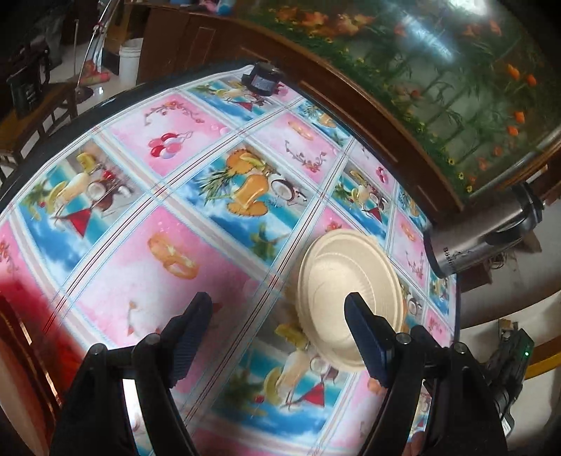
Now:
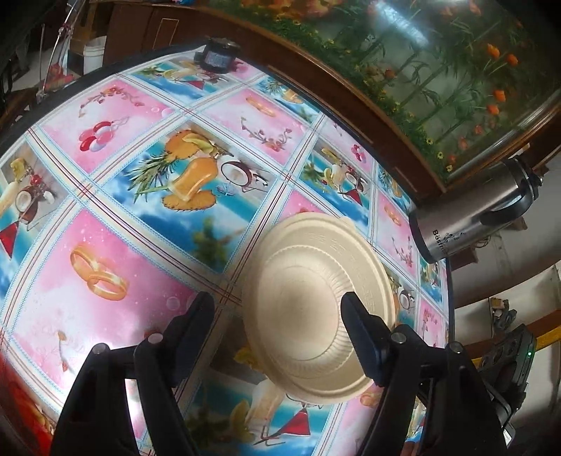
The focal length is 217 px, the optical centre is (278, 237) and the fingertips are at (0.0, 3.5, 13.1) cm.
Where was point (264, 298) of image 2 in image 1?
[303, 290]
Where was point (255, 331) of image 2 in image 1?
[294, 312]
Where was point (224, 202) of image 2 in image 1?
[274, 212]
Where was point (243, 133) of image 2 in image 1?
[287, 155]
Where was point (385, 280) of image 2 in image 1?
[398, 288]
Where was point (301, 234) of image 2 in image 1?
[334, 245]
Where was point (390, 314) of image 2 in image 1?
[399, 318]
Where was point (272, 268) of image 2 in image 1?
[311, 268]
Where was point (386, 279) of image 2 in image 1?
[399, 288]
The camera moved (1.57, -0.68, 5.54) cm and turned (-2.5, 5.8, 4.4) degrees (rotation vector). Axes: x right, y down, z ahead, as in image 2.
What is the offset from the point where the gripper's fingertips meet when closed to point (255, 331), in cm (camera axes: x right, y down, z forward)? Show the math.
In image 1: (294, 312)
Lens distortion: too large to triangulate
Estimated depth ≈ 11.5 cm
Right of the camera ≈ -1.3 cm
Down from the camera ≈ 5.4 cm
From the fingertips = (right, down, depth) - fingertips = (-1.3, 5.4, 11.5) - (0.0, 3.5, 13.1) = (-1.3, 1.9, -1.6) cm
Would closing now pinch that exact spot? maybe
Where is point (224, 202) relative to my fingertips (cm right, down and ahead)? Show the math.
In image 1: (274, 212)
Lens distortion: small
With the camera's turn undone = (274, 212) rotated by (2.5, -5.8, -4.4) degrees = (250, 203)
Disparity in x = 250 - 224 = 26 px
Pixels from centre = 250 - 278 = -28 px
Depth = (focal length · move right - pixels from centre · move ahead) / disparity = (217 · 1.57 - (-28) · 5.54) / 26 = (340.69 - (-155.12)) / 26 = 495.81 / 26 = 19.1 cm
Right of the camera = (x - centre x) · depth / focal length = (224 - 278) · 19.1 / 217 = -4.8 cm
Down from the camera = (y - centre y) · depth / focal length = (202 - 237) · 19.1 / 217 = -3.1 cm
From the fingertips = (right, down, depth) - fingertips = (-4.8, -3.1, 19.1) - (0.0, 3.5, 13.1) = (-4.8, -6.6, 6.0) cm
Would closing now pinch that exact spot? no
